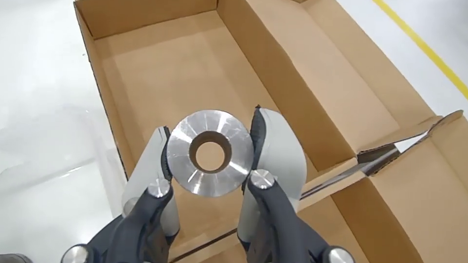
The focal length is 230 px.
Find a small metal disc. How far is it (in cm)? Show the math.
Pixel: (212, 126)
Endpoints: (209, 110), (209, 196)
Span in pixels = 196 - 110 = 86 px
Actual span ≈ 4.2 cm
Depth = focal length · actual span / span in pixels = 230 · 4.2 / 86 = 11.2 cm
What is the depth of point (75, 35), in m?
0.35
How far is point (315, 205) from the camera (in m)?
0.27
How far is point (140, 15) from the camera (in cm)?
34.2
